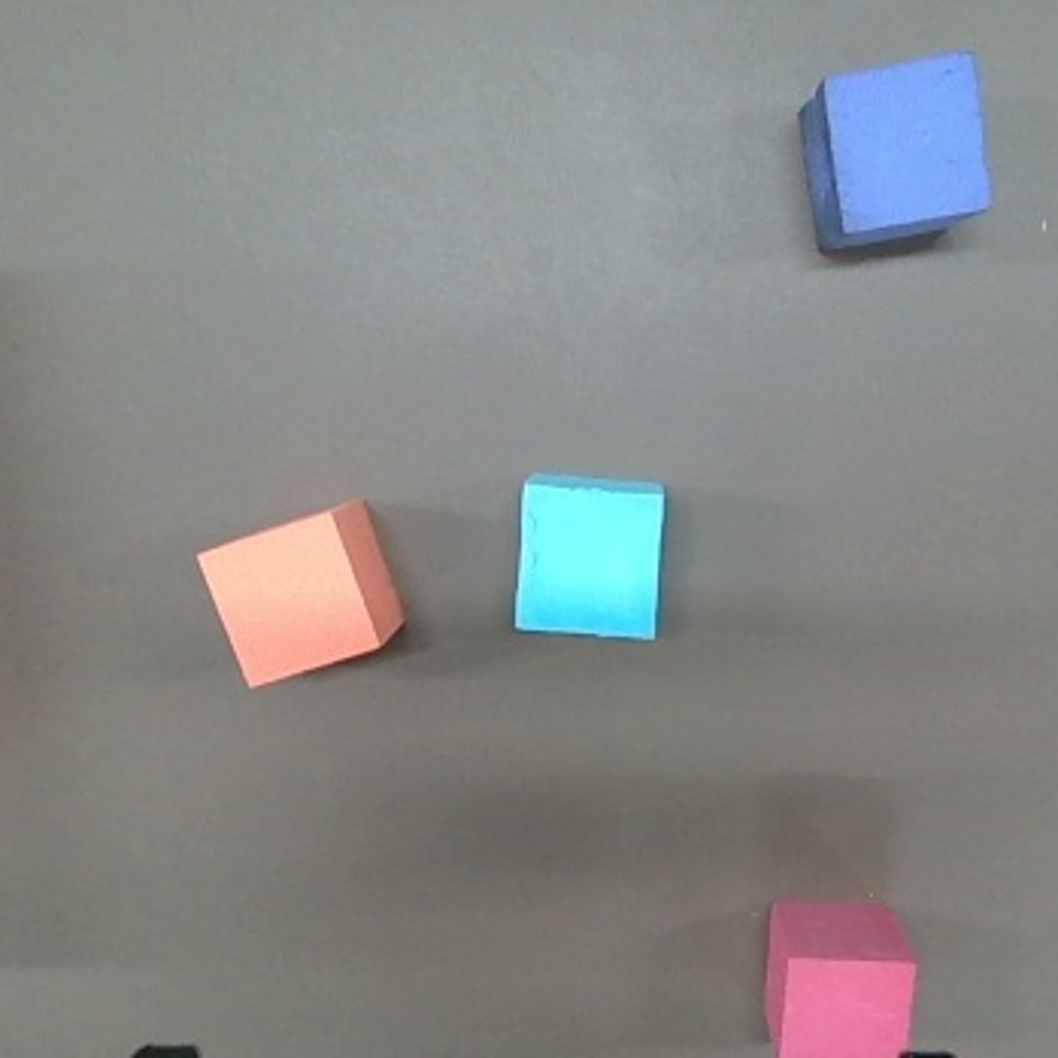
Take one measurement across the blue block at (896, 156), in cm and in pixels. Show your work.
True size ≈ 6.3 cm
Opposite edges: (882, 68), (910, 235)
Size in the image = √((910 − 882)² + (235 − 68)²) = 169 px
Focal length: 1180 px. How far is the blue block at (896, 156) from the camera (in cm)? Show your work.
Depth = focal length × true size / size in the image = 1180 × 6.3 / 169 = 44.0 cm
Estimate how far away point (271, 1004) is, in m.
0.59
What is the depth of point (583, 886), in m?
0.58
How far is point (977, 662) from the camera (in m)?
0.56
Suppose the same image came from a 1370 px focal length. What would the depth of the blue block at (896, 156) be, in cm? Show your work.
Depth = focal length × true size / size in the image = 1370 × 6.3 / 169 = 51.1 cm
